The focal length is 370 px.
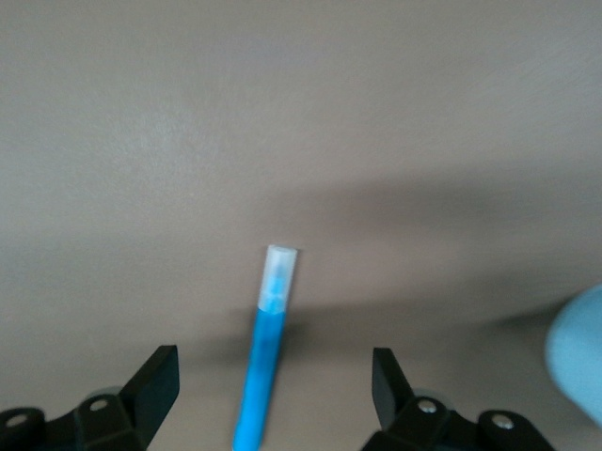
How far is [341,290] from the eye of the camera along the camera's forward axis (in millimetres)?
209

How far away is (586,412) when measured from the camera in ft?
0.688

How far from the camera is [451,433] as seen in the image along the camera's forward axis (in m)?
0.101

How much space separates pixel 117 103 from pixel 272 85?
0.086 metres

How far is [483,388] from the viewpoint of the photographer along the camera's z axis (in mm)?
213

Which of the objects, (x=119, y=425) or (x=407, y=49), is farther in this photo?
(x=407, y=49)

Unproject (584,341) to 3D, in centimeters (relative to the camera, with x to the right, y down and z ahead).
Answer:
(15.6, 6.4, 20.0)

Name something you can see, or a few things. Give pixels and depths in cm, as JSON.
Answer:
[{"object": "blue marker", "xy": [264, 349], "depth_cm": 21.1}]

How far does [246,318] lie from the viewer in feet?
0.704

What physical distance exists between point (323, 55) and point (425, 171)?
0.082 metres

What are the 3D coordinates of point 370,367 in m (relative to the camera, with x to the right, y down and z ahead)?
(0.040, 0.084, 0.216)

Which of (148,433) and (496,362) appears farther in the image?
(496,362)

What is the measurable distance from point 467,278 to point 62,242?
0.236m

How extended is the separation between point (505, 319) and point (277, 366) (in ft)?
0.445

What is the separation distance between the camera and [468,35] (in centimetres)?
18.4

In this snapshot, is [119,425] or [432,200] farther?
[432,200]

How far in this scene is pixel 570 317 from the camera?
0.202 m

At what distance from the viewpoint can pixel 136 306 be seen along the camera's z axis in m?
0.217
